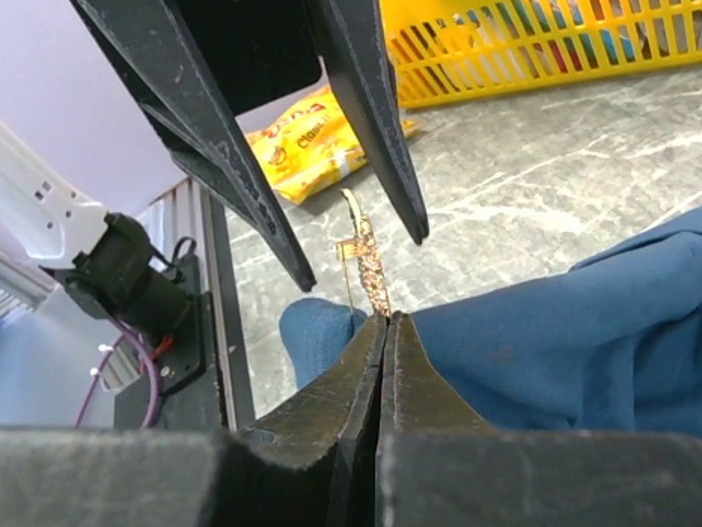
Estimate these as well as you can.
Input: Give me the range from the camera to the spot at pixel 169,18. In cm, please. Round it. Leave out the unit.
Output: 15
Input: From where this photo was taken, how far away is the spot at pixel 302,3, in cm? Round it. Leave out the unit.
Output: 18
Input: At what distance from the camera does the spot at pixel 106,14 appear, in cm? Round it. Leave out the unit.
Output: 14
Input: What's the depth of the spot at pixel 17,423 in this frame, in cm? Round it. Leave out the unit.
Output: 72
Input: Which is at a greater distance from the camera, the spot at pixel 339,137 or the spot at pixel 482,158?
Output: spot at pixel 339,137
